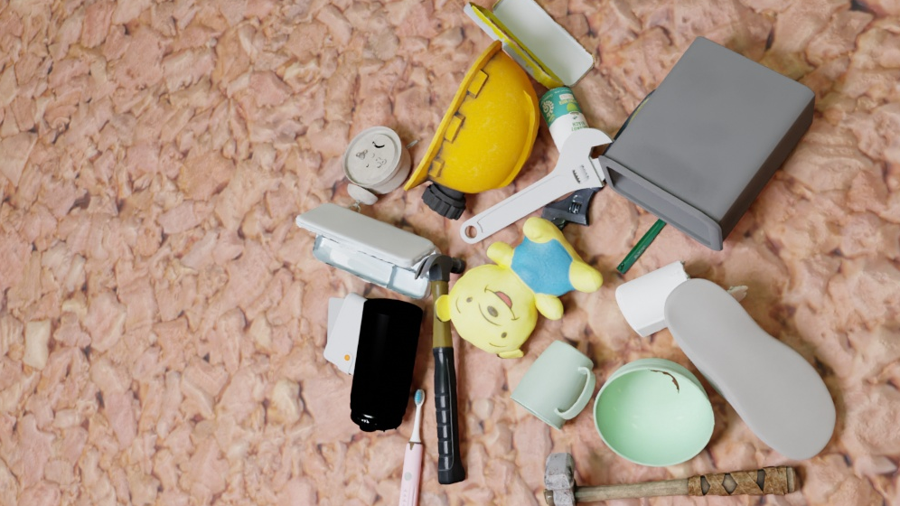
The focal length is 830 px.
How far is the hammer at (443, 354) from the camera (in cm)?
119.9
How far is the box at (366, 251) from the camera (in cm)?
124.1
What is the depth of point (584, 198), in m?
1.19
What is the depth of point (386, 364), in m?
1.17
